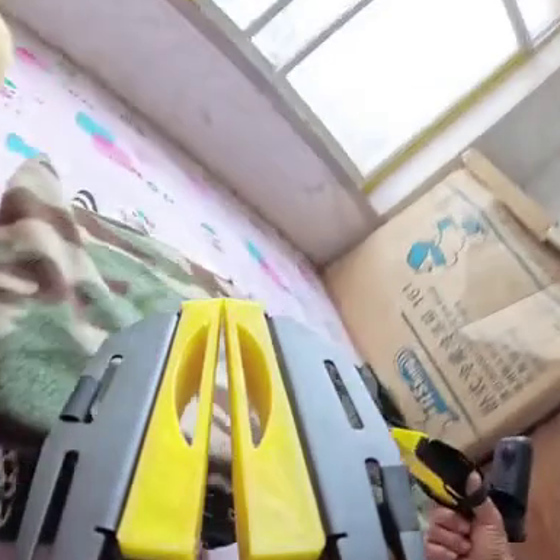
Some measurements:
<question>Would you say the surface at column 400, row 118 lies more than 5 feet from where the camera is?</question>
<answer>yes</answer>
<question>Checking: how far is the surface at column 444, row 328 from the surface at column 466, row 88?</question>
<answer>~4.8 feet</answer>
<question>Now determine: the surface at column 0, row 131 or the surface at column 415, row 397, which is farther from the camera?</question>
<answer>the surface at column 415, row 397</answer>
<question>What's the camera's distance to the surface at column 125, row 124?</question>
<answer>~4.1 feet</answer>
